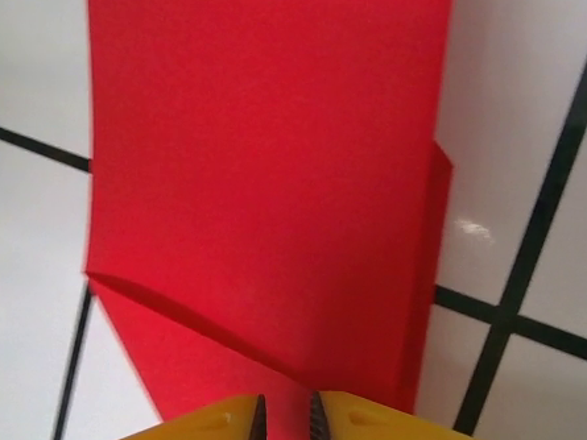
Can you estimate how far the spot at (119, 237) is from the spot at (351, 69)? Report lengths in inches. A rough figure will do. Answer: It's about 3 inches.
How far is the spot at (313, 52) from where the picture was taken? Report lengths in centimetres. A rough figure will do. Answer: Maybe 10 centimetres.
